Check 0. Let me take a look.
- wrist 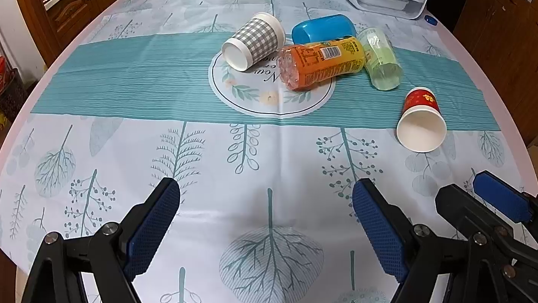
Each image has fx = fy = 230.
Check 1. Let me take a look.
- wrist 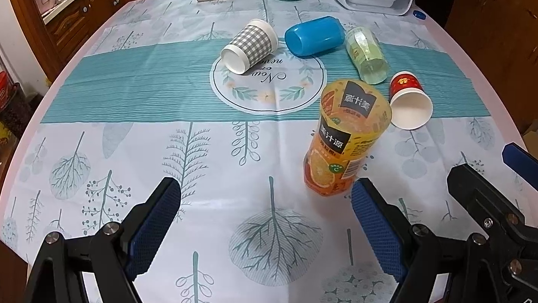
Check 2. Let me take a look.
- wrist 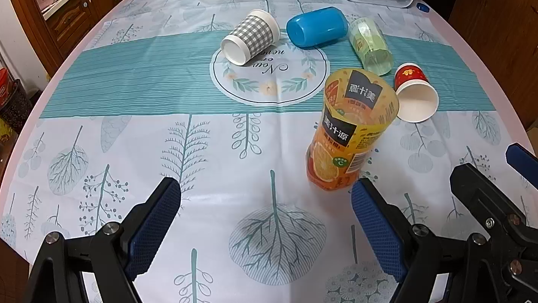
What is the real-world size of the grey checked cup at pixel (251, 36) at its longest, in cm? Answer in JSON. {"value_cm": 10.5}
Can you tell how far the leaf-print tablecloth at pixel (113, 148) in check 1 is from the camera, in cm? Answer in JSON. {"value_cm": 30.1}
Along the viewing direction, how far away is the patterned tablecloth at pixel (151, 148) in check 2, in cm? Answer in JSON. {"value_cm": 28.9}
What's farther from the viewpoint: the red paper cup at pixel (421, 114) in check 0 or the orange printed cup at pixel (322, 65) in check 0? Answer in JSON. {"value": "orange printed cup"}
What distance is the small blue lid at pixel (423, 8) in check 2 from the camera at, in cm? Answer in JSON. {"value_cm": 58.6}
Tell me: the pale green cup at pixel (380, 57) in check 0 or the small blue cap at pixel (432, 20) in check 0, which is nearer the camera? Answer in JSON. {"value": "pale green cup"}
